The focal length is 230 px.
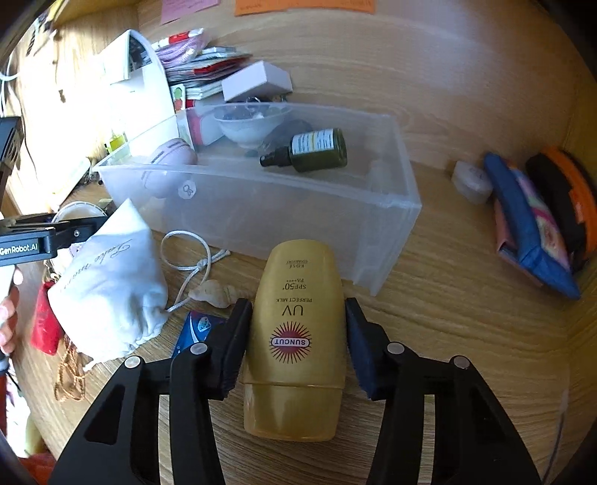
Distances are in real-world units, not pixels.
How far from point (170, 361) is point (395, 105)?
348mm

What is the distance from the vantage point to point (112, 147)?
0.279 metres

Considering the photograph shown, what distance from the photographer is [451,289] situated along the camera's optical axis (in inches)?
5.96

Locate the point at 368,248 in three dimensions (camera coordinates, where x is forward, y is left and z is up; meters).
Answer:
(0.125, -0.041, 0.000)

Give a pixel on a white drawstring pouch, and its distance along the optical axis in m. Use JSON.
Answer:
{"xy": [105, 284], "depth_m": 0.095}

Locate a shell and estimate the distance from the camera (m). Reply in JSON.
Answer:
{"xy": [213, 293], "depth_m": 0.140}

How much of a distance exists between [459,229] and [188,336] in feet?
0.848

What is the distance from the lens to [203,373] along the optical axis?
0.064 meters

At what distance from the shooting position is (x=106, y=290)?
9.3 cm

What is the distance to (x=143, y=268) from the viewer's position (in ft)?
0.378

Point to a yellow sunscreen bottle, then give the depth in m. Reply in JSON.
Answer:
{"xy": [297, 328], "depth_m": 0.092}

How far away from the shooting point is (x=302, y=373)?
80mm

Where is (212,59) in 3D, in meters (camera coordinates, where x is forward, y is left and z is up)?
(0.219, 0.112, 0.255)

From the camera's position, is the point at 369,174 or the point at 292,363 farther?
the point at 369,174

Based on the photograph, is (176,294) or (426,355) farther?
(176,294)

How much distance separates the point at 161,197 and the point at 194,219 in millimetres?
32

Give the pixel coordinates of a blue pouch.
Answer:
(530, 231)

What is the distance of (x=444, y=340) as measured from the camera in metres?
0.124

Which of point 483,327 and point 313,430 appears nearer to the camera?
point 313,430

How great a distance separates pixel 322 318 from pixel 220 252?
4.25 inches

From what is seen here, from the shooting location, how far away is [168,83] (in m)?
0.217

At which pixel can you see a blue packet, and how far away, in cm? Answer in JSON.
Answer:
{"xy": [200, 328], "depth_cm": 12.5}
